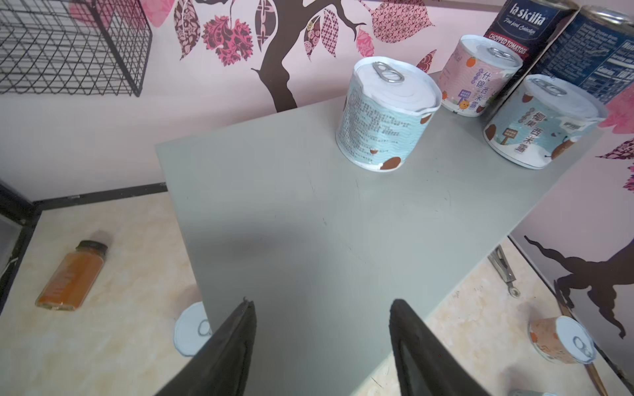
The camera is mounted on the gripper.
Question: Give the depth of the amber bottle at (70, 276) relative to the camera. (in mm) Use a full sentence.
Answer: The z-distance from the camera to the amber bottle at (70, 276) is 379 mm.

Question: Find out if the spot at (287, 226) is farther than 300 mm from the camera
Answer yes or no.
Answer: No

Question: So which is further, the spot at (473, 207) or the spot at (145, 25)? Use a full sentence.
Answer: Comparing the spot at (473, 207) with the spot at (145, 25), the object at greater depth is the spot at (145, 25).

